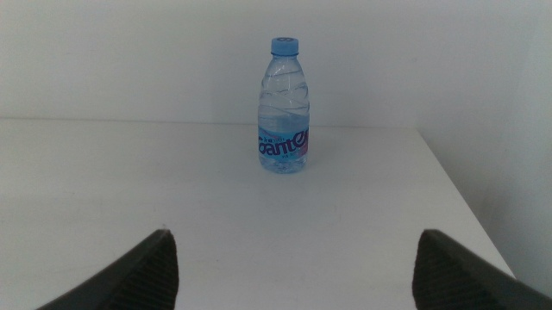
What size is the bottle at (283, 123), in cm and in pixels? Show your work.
Physical span ≈ 16.9 cm
Opposite edges: (283, 37), (283, 172)
Apparent span = 172 - 37 = 135 px
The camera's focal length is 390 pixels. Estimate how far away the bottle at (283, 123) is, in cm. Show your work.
Distance = focal length × physical span / apparent span = 390 × 16.9 / 135 = 48.8 cm
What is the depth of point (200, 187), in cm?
48.0
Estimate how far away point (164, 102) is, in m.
0.639
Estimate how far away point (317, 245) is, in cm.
38.9
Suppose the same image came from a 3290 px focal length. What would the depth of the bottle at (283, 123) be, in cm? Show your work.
Distance = focal length × physical span / apparent span = 3290 × 16.9 / 135 = 411.9 cm
